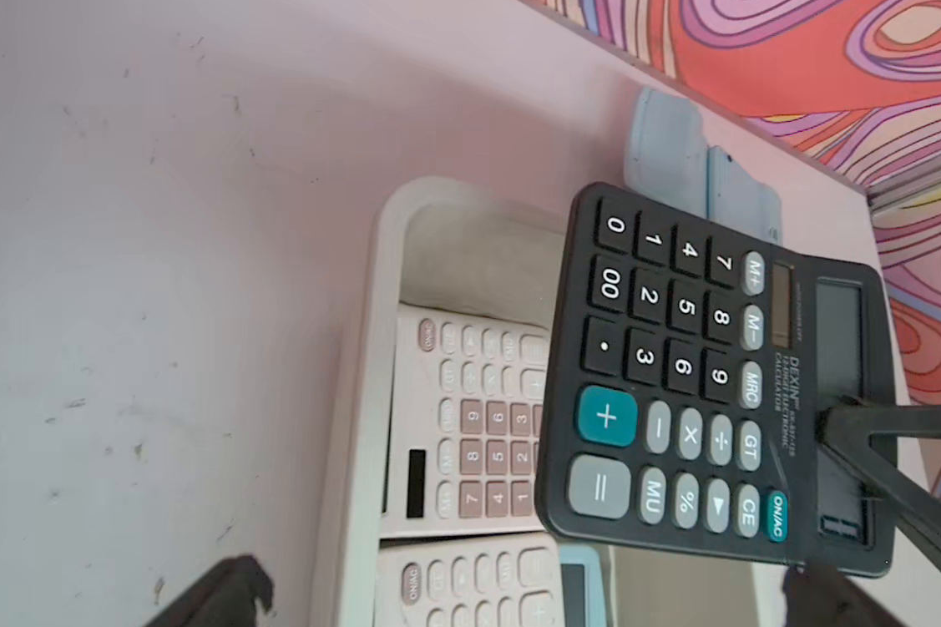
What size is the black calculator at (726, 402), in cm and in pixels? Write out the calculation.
Actual span ≈ 12.0 cm
Edge pixels: (707, 554), (747, 235)
Span in the image = √((747 − 707)² + (554 − 235)²) = 321 px
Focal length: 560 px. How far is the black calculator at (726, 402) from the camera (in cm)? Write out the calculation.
Distance = focal length × actual span / span in the image = 560 × 12.0 / 321 = 20.9 cm
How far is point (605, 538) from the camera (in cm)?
18.9
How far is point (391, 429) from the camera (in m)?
0.300
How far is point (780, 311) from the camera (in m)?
0.238
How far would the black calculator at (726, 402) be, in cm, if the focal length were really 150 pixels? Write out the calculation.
Distance = focal length × actual span / span in the image = 150 × 12.0 / 321 = 5.6 cm
